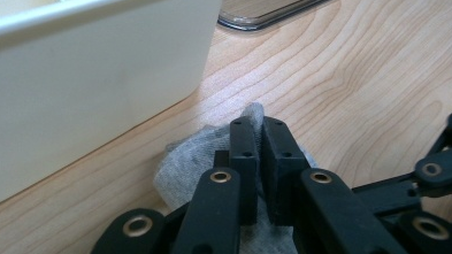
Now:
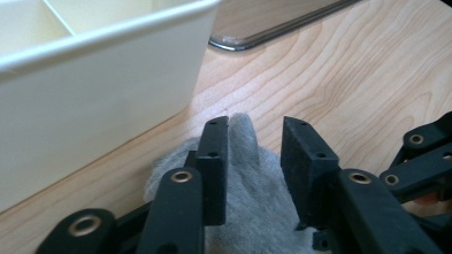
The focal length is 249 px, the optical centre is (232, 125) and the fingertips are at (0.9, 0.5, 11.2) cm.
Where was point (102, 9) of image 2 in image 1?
out of view
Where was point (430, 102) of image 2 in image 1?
out of view
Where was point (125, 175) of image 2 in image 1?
[132, 163]
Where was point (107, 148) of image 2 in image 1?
[111, 135]
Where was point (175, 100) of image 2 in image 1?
[182, 84]
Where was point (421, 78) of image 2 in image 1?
[451, 59]
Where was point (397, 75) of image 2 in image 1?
[424, 56]
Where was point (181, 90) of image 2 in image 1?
[188, 72]
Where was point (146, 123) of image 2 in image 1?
[152, 109]
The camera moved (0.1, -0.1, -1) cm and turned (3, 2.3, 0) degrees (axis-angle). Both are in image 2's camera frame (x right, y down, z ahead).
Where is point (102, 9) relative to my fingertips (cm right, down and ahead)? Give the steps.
Match in image 1: out of view, so can't triangulate
Estimated depth ≈ 13.1 cm
Right of the camera = (x − centre x) × depth ÷ focal length = (102 − 232) × 13.1 ÷ 249 = -6.8 cm
Down from the camera = (y − centre y) × depth ÷ focal length = (9 − 125) × 13.1 ÷ 249 = -6.1 cm
From the fingertips = (right, down, depth) − fingertips = (-6.8, -6.1, 13.1) − (0.9, 0.5, 11.2) = (-7.7, -6.6, 1.9) cm
Is that point where the fingertips would close? no
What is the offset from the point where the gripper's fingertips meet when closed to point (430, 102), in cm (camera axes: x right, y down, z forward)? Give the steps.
Match in image 1: out of view, so can't triangulate
Estimated depth ≈ 21.9 cm
Right of the camera ≈ 17.7 cm
Down from the camera ≈ -2.0 cm
From the fingertips = (right, down, depth) − fingertips = (17.7, -2.0, 21.9) − (0.9, 0.5, 11.2) = (16.8, -2.5, 10.7) cm
Is that point where the fingertips would close? no
